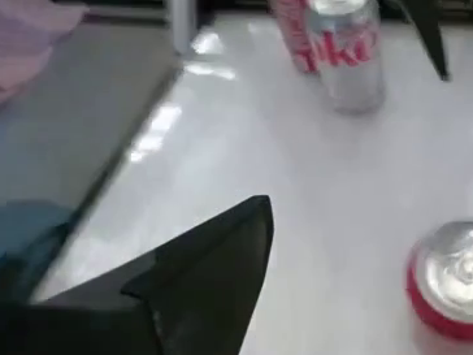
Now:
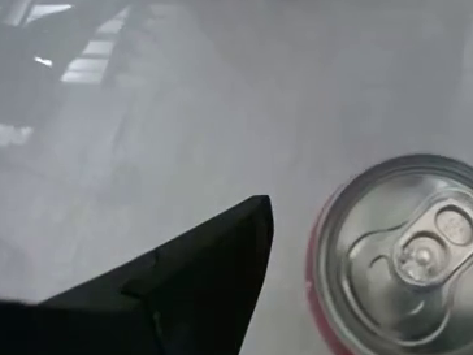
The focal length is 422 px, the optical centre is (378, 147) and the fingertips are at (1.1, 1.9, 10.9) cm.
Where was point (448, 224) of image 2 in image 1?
out of view
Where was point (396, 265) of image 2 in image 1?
[457, 272]
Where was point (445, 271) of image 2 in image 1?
out of view
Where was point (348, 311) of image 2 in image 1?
[431, 291]
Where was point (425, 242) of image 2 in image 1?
[470, 262]
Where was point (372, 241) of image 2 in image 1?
[444, 260]
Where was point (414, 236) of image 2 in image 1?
[465, 259]
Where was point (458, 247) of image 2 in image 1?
out of view
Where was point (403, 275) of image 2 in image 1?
[460, 276]
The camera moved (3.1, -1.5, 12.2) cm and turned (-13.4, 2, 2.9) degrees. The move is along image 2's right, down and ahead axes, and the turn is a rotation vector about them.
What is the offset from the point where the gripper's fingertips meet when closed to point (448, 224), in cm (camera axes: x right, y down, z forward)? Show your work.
Same point in image 1: out of view, so can't triangulate
Depth by eye ~ 10.6 cm
Right of the camera = (x - centre x) * depth / focal length = (448 - 378) * 10.6 / 422 = 1.8 cm
Down from the camera = (y - centre y) * depth / focal length = (224 - 147) * 10.6 / 422 = 1.9 cm
Offset = (right, down, depth) - fingertips = (1.8, 1.9, 10.6) - (1.1, 1.9, 10.9) = (0.7, 0.0, -0.3) cm
Would closing now pinch that exact spot? yes
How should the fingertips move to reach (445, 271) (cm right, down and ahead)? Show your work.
Same point in image 1: out of view, so can't triangulate
Depth by eye ~ 10.2 cm
Right of the camera = (x - centre x) * depth / focal length = (445 - 378) * 10.2 / 422 = 1.6 cm
Down from the camera = (y - centre y) * depth / focal length = (271 - 147) * 10.2 / 422 = 3.0 cm
Offset = (right, down, depth) - fingertips = (1.6, 3.0, 10.2) - (1.1, 1.9, 10.9) = (0.5, 1.1, -0.7) cm
Would closing now pinch that exact spot? yes
